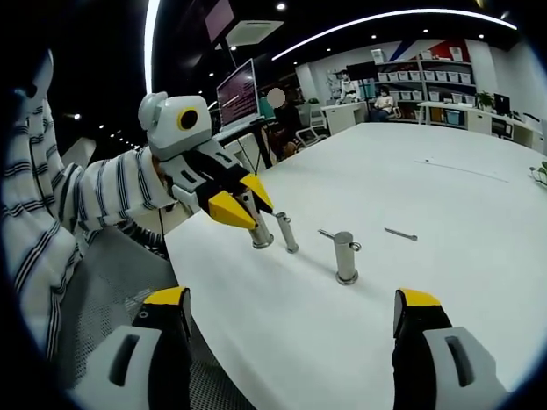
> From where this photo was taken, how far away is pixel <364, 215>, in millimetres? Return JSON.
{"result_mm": 279}
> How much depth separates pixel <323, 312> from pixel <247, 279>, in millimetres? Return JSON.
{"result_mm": 78}
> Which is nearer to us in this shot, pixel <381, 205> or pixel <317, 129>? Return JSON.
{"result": "pixel <381, 205>"}
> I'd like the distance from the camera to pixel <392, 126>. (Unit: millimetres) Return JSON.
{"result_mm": 754}
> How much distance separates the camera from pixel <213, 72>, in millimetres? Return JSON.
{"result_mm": 3865}
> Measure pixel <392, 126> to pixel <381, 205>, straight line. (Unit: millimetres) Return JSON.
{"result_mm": 749}
